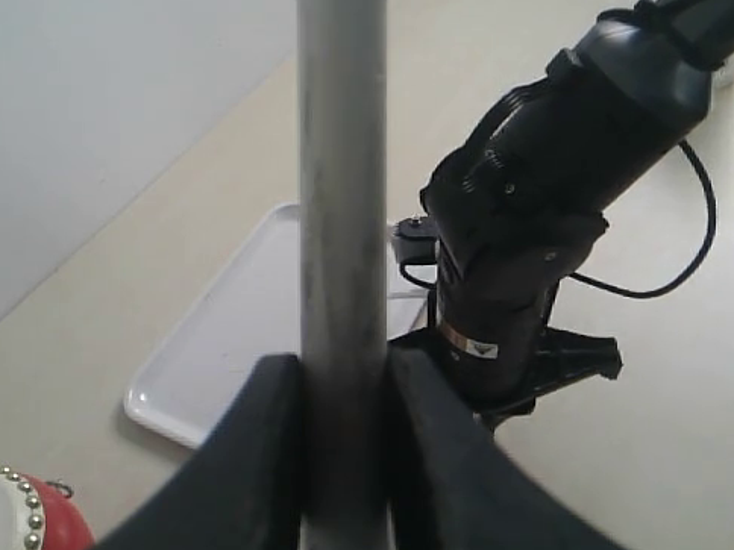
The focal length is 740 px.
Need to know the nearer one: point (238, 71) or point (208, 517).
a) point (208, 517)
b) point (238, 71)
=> a) point (208, 517)
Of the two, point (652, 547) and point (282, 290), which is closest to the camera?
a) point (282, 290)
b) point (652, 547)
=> b) point (652, 547)
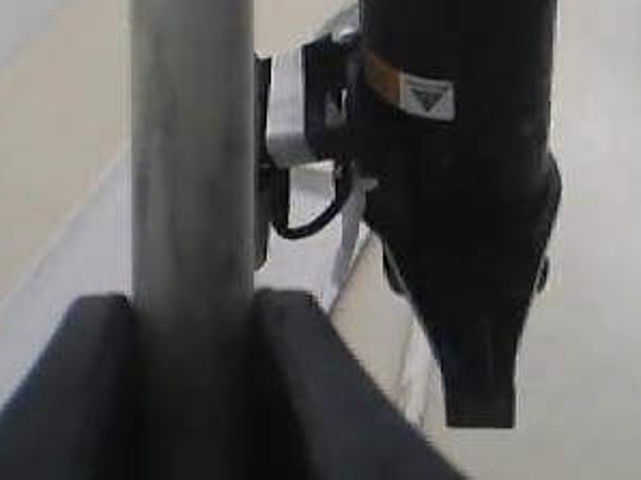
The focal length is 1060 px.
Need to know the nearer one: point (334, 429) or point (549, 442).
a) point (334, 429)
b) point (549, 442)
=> a) point (334, 429)
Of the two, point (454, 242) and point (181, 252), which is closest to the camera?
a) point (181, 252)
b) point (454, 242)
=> a) point (181, 252)
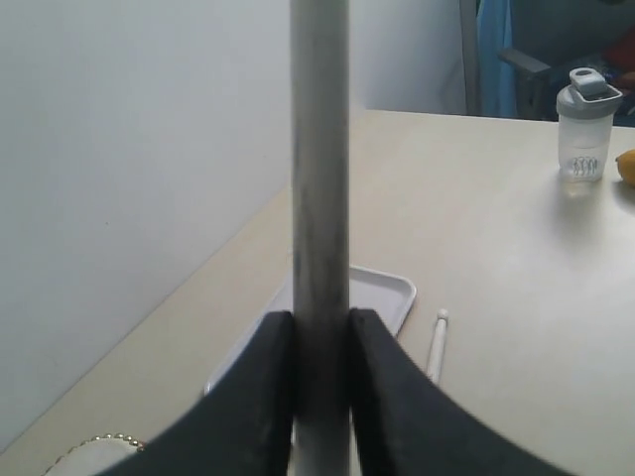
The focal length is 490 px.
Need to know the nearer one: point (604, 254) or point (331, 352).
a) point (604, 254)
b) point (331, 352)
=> b) point (331, 352)
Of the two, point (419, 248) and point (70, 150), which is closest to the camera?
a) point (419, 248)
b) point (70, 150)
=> b) point (70, 150)
